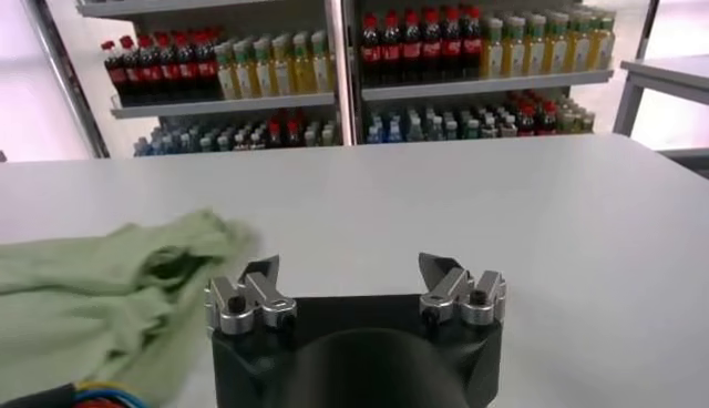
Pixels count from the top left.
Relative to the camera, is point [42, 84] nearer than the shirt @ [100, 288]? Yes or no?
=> no
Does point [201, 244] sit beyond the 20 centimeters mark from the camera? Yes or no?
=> yes
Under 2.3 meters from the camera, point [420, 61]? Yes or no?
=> yes
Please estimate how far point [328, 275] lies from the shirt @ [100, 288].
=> 21.6 centimeters
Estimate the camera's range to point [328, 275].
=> 34.3 centimeters
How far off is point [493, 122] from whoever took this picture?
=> 139.1 centimeters
